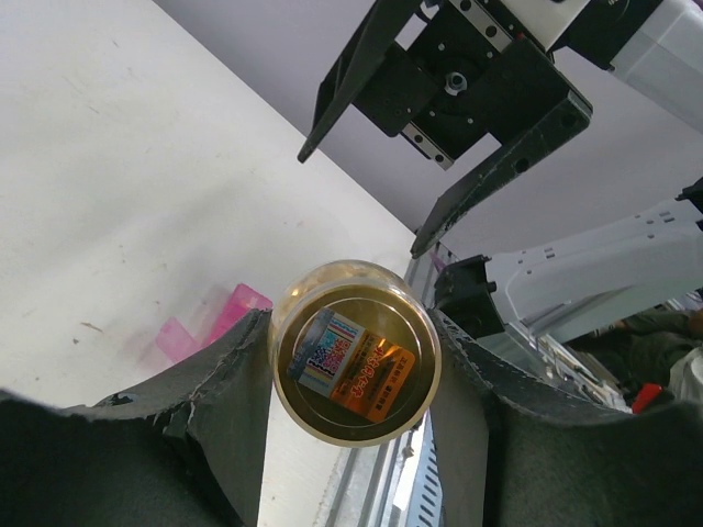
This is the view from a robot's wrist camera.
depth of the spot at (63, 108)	43.2 centimeters
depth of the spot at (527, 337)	78.1 centimeters
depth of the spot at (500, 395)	7.6 centimeters
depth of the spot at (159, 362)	34.3 centimeters
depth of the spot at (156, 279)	38.5 centimeters
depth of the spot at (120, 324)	34.1 centimeters
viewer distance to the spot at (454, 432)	10.6 centimeters
